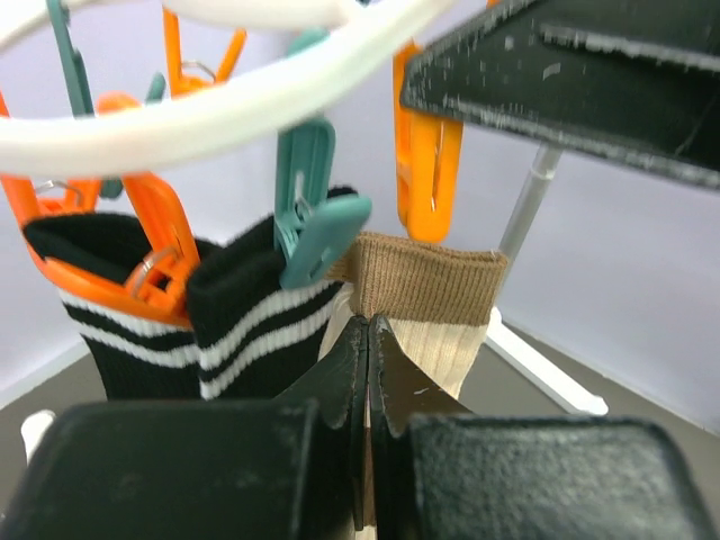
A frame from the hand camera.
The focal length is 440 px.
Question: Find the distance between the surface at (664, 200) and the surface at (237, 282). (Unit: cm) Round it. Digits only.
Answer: 50

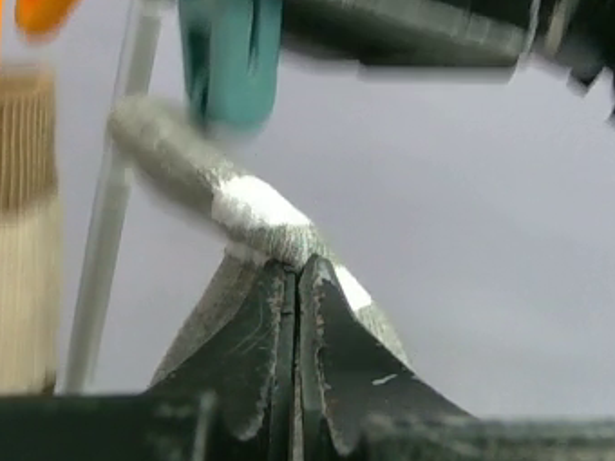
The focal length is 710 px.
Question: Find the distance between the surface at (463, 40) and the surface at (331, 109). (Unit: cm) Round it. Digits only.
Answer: 43

